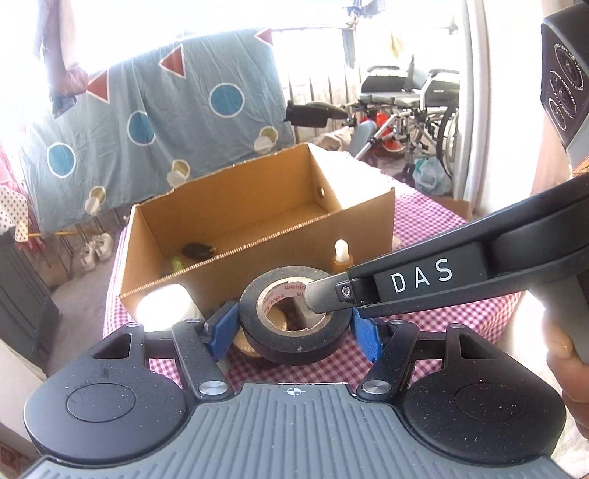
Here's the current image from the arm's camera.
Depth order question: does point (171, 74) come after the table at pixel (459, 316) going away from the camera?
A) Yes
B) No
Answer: A
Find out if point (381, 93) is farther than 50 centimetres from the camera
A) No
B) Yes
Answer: B
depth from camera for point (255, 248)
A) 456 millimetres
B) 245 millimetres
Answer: B
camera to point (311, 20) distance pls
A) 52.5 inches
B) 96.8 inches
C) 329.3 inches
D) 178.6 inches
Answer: A
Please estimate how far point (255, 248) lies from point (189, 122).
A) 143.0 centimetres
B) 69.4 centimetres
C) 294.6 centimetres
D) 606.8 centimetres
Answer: A
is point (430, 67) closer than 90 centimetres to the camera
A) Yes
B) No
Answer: B
